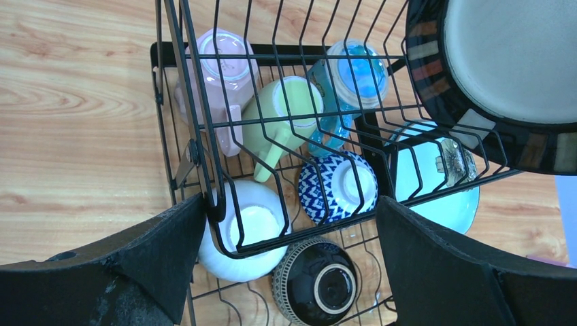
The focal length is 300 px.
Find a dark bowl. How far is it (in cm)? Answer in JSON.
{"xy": [315, 275], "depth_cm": 32.8}
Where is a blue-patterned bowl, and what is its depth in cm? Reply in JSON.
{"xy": [337, 174], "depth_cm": 37.1}
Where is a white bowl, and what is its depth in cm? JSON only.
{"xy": [259, 200], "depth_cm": 31.7}
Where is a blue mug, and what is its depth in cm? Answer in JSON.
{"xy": [349, 101], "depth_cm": 31.8}
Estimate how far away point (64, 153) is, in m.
0.32
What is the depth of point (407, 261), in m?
0.11
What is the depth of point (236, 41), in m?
0.28
